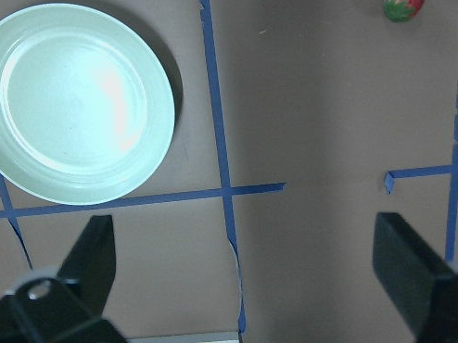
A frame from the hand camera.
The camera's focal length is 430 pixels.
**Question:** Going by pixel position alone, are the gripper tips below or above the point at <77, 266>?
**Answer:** Above

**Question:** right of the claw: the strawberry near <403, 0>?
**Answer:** Yes

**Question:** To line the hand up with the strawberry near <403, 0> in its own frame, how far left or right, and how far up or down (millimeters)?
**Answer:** 145 millimeters to the right, then 94 millimeters up

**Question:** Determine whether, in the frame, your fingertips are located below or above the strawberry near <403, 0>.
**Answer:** Below

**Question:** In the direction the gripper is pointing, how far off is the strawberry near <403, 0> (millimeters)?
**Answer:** 234 millimeters

